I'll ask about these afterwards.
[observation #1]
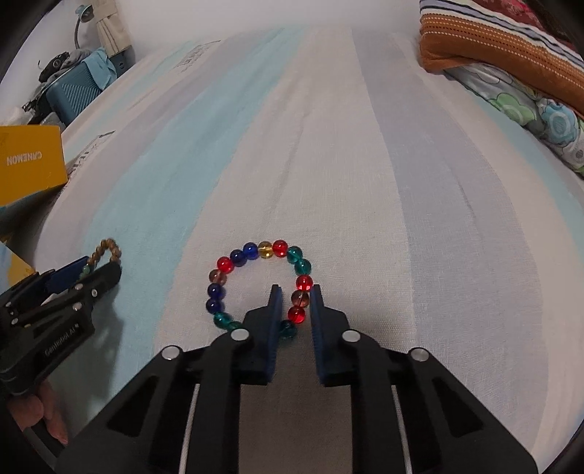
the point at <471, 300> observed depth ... 11.1 cm.
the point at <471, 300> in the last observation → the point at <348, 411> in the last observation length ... 10.3 cm.
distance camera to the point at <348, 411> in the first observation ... 8.6 cm.
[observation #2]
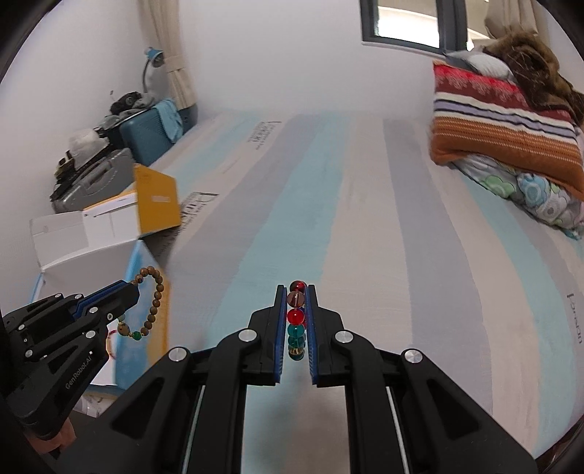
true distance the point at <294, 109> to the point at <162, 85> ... 83.0 cm.
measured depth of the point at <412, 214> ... 48.2 cm.
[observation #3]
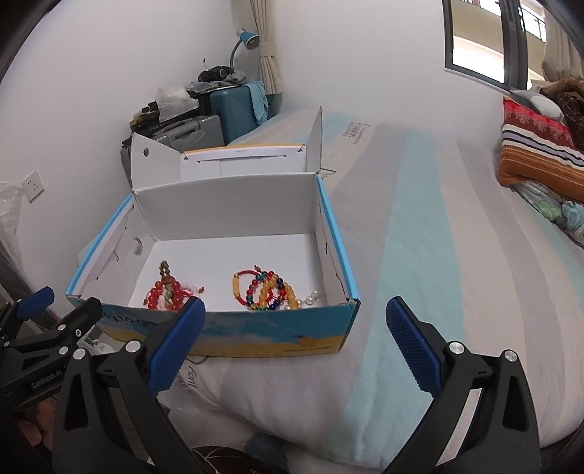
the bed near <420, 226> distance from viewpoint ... 42.2 cm.
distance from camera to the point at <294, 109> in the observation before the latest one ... 103.6 cm.
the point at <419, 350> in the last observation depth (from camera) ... 7.1 cm.
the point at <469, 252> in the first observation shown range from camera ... 13.0 cm.
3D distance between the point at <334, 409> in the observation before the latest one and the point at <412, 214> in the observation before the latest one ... 44.0 cm.
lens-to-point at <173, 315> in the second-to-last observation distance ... 32.0 cm.
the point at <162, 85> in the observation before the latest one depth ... 92.8 cm.
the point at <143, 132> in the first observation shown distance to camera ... 26.0 cm.
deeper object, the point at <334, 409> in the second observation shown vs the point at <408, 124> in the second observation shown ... The point at <408, 124> in the second observation shown.
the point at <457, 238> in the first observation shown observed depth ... 13.8 cm.
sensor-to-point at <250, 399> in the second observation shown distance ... 22.9 cm.
